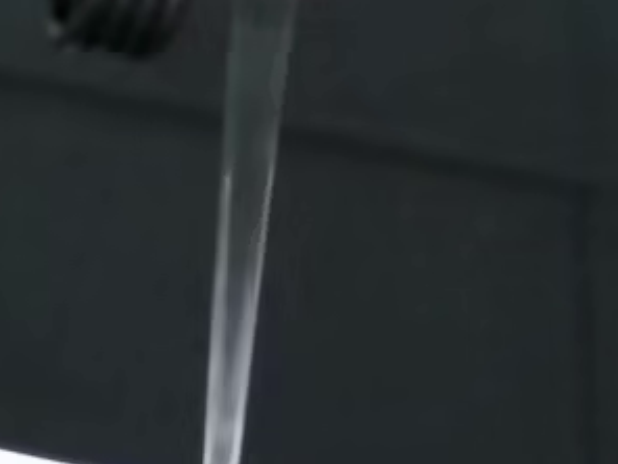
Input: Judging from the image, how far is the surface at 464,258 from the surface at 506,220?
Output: Around 32 millimeters.
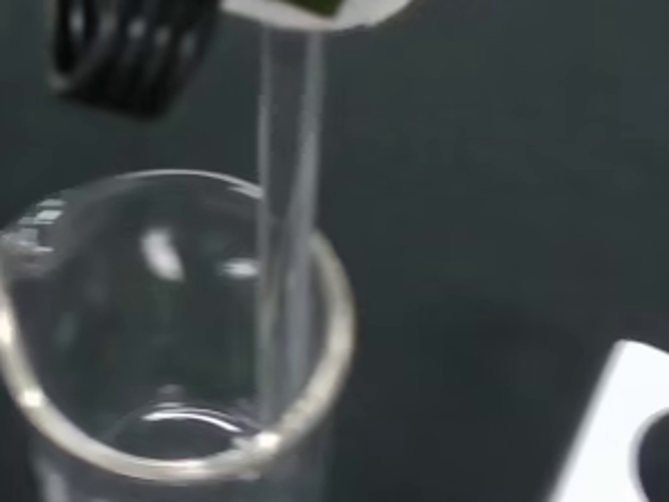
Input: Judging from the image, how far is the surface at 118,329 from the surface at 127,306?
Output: Around 8 millimeters.
